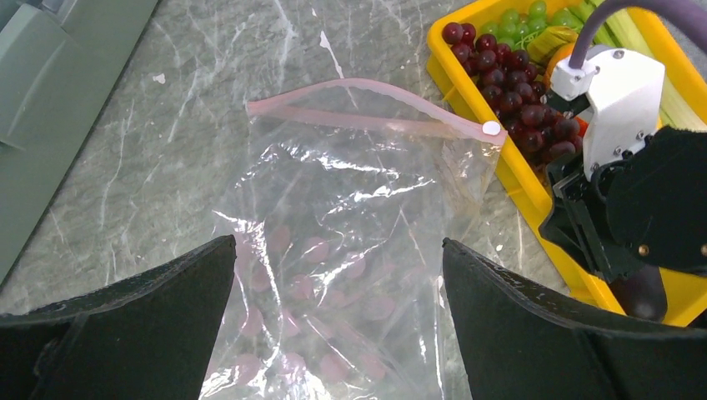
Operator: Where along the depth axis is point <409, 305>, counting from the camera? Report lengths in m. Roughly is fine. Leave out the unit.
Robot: 0.37
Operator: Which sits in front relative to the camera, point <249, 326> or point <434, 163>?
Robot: point <249, 326>
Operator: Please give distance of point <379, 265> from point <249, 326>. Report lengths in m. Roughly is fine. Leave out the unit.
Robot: 0.14
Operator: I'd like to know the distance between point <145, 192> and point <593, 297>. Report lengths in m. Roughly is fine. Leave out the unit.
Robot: 0.44
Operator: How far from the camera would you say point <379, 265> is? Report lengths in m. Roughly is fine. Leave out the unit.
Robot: 0.37
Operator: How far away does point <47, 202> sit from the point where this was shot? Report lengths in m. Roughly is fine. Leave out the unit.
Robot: 0.33
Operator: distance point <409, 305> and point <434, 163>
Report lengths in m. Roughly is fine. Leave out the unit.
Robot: 0.15
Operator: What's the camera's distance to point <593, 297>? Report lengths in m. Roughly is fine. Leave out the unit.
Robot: 0.34
